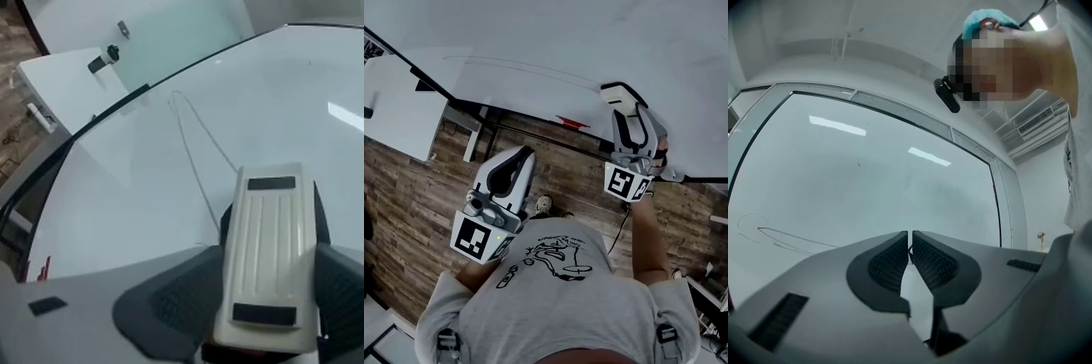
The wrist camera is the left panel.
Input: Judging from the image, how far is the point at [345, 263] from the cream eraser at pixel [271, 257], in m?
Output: Looks like 0.039 meters.
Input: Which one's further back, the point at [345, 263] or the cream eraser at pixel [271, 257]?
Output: It's the cream eraser at pixel [271, 257].
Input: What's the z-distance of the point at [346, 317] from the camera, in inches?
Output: About 2.0 inches from the camera.
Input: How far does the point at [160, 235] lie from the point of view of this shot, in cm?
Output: 18.8 centimeters, roughly.
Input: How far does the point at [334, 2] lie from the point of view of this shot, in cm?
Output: I'd say 111.2 centimeters.
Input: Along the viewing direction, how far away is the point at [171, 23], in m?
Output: 1.866 meters, roughly.
